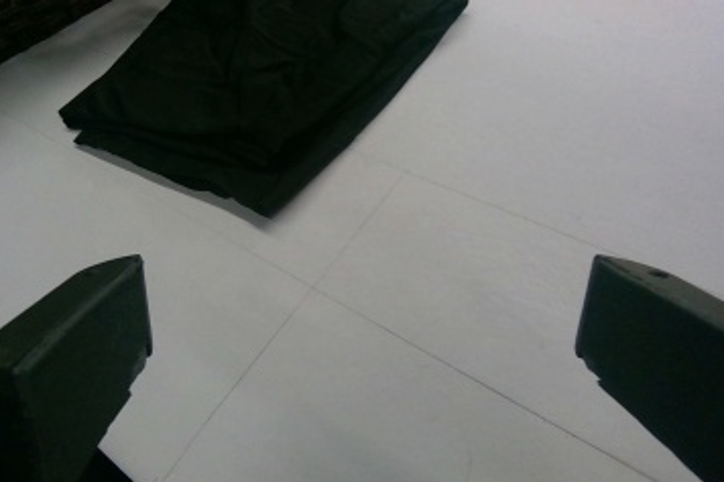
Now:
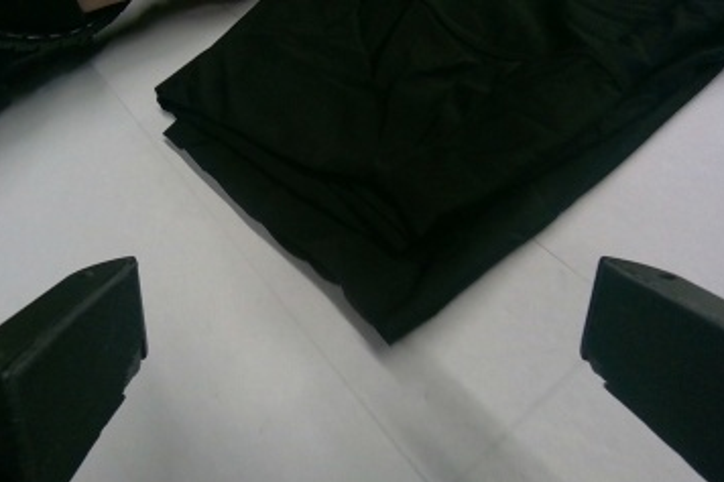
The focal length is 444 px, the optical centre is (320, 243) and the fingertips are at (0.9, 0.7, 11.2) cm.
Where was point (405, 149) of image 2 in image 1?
[256, 112]
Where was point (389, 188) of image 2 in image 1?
[249, 132]
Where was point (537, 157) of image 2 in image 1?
[338, 99]
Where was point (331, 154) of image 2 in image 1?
[207, 124]
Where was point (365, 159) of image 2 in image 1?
[230, 122]
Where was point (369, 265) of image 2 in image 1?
[245, 179]
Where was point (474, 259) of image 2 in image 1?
[311, 161]
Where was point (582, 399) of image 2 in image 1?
[386, 217]
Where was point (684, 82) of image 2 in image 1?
[415, 51]
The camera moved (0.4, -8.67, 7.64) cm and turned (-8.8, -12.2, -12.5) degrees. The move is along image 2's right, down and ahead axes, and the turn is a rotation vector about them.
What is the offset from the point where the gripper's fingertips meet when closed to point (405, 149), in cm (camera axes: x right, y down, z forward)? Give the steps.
Match in image 1: (256, 112)
Lens distortion: small
Without the rotation = (256, 112) rotated by (8.8, 12.2, 12.5) degrees = (389, 33)
Disparity in y = 33 − 149 = -116 px
Pixels from centre = 33 − 243 = -210 px
Depth = (focal length × move down − pixels from centre × move ahead) / disparity = (444 × (-8.67) − (-210) × 7.64) / (-116) = (-3849.48 − (-1604.4)) / (-116) = -2245.08 / (-116) = 19.4 cm
Right of the camera = (x − centre x) × depth / focal length = (405 − 320) × 19.4 / 444 = 3.7 cm
Down from the camera = (y − centre y) × depth / focal length = (149 − 243) × 19.4 / 444 = -4.1 cm
From the fingertips = (right, down, depth) − fingertips = (3.7, -4.1, 19.4) − (0.9, 0.7, 11.2) = (2.8, -4.8, 8.2) cm
If I closed now, would that point be between the fingertips? no
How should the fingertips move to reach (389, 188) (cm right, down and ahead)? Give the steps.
Match in image 1: (249, 132)
Lens distortion: small
Without the rotation = (249, 132) rotated by (8.8, 12.2, 12.5) degrees = (377, 54)
Disparity in y = 54 − 188 = -134 px
Pixels from centre = 54 − 243 = -189 px
Depth = (focal length × move down − pixels from centre × move ahead) / disparity = (444 × (-8.67) − (-189) × 7.64) / (-134) = (-3849.48 − (-1443.96)) / (-134) = -2405.52 / (-134) = 18.0 cm
Right of the camera = (x − centre x) × depth / focal length = (389 − 320) × 18.0 / 444 = 2.8 cm
Down from the camera = (y − centre y) × depth / focal length = (188 − 243) × 18.0 / 444 = -2.2 cm
From the fingertips = (right, down, depth) − fingertips = (2.8, -2.2, 18.0) − (0.9, 0.7, 11.2) = (1.9, -2.9, 6.8) cm
If I closed now, would that point be between the fingertips? no
